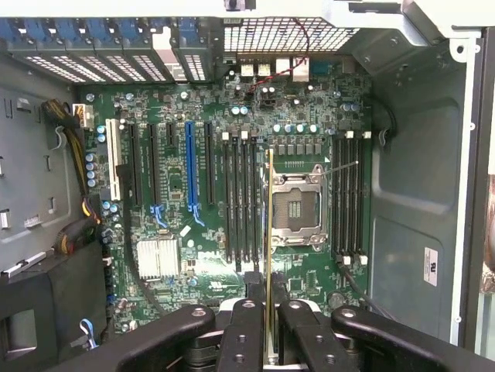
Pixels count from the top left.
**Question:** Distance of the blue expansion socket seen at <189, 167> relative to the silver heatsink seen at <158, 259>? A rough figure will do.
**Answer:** Taking depth into account, the silver heatsink and the blue expansion socket seen at <189, 167> are 11 centimetres apart.

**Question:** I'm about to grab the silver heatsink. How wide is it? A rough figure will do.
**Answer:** For the silver heatsink, the width is 5 centimetres.

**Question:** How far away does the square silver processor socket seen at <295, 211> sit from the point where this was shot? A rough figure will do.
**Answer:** The range from the camera to the square silver processor socket seen at <295, 211> is 36 centimetres.

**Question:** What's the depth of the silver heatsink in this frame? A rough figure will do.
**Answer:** The z-distance from the camera to the silver heatsink is 35 centimetres.

